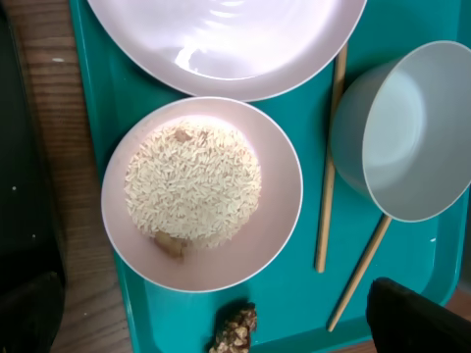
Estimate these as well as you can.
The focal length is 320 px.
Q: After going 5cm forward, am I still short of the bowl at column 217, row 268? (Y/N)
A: Y
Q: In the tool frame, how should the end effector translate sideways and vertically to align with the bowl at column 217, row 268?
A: 0.1cm to the right, 7.6cm down
